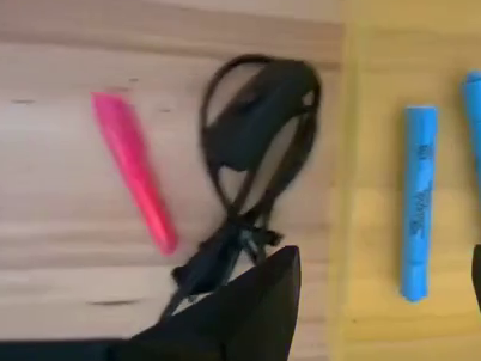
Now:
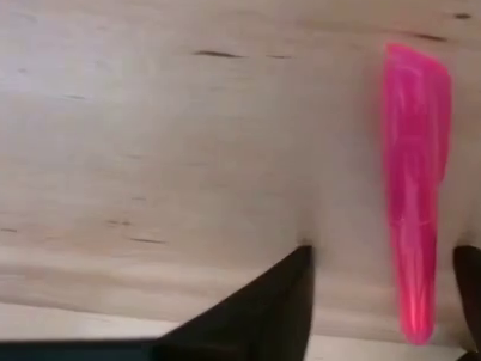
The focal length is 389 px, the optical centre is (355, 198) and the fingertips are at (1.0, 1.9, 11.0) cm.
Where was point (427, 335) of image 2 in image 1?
[173, 243]
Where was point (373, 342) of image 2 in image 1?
[148, 267]
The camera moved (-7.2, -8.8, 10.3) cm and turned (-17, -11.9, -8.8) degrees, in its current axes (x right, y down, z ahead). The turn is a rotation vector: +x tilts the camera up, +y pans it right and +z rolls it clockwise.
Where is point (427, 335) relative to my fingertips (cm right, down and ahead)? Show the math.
In image 1: (173, 243)
Lens distortion: small
Corrected for the turn = (173, 243) rotated by (17, 11.9, 8.8) degrees = (266, 106)
Parallax in y = 106 - 335 = -229 px
Pixels from centre = 106 - 198 = -92 px
Depth = (focal length * move down - pixels from centre * move ahead) / parallax = (389 * (-8.8) - (-92) * 10.3) / (-229) = (-3423.2 - (-947.6)) / (-229) = -2475.6 / (-229) = 10.8 cm
Right of the camera = (x - centre x) * depth / focal length = (427 - 355) * 10.8 / 389 = 2.0 cm
Down from the camera = (y - centre y) * depth / focal length = (335 - 198) * 10.8 / 389 = 3.8 cm
Offset = (right, down, depth) - fingertips = (2.0, 3.8, 10.8) - (1.0, 1.9, 11.0) = (1.0, 1.9, -0.2) cm
Between the fingers? maybe
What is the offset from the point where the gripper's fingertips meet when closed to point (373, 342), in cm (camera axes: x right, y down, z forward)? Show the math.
In image 1: (148, 267)
Lens distortion: small
Corrected for the turn = (148, 267) rotated by (17, 11.9, 8.8) degrees = (244, 126)
Parallax in y = 126 - 342 = -216 px
Pixels from centre = 126 - 198 = -72 px
Depth = (focal length * move down - pixels from centre * move ahead) / parallax = (389 * (-8.8) - (-72) * 10.3) / (-216) = (-3423.2 - (-741.6)) / (-216) = -2681.6 / (-216) = 12.4 cm
Right of the camera = (x - centre x) * depth / focal length = (373 - 355) * 12.4 / 389 = 0.6 cm
Down from the camera = (y - centre y) * depth / focal length = (342 - 198) * 12.4 / 389 = 4.6 cm
Offset = (right, down, depth) - fingertips = (0.6, 4.6, 12.4) - (1.0, 1.9, 11.0) = (-0.4, 2.7, 1.4) cm
Between the fingers? no
